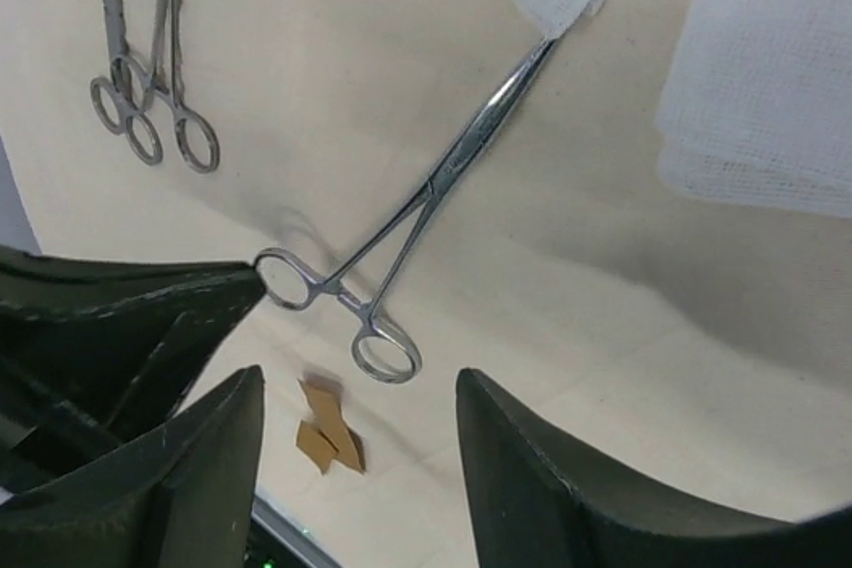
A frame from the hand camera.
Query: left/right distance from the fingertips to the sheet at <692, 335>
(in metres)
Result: right 0.079
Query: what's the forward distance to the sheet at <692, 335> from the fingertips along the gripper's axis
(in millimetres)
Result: 8
